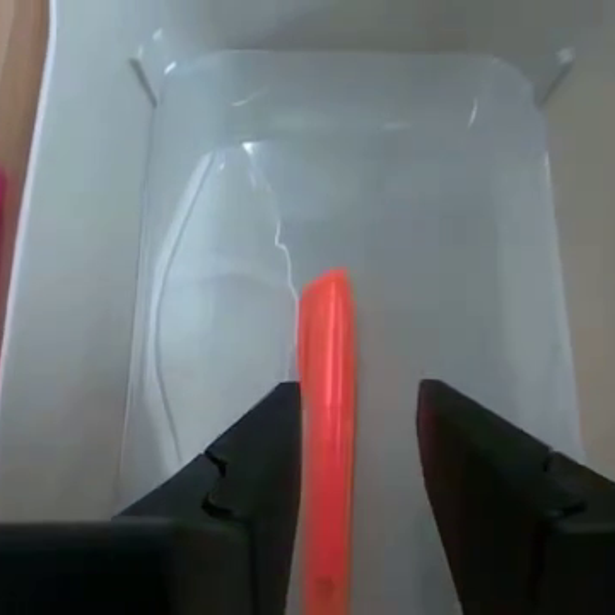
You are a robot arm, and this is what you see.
> Is 2 inches more than the distance from the fingertips to the orange marker near <325, 410>?
yes
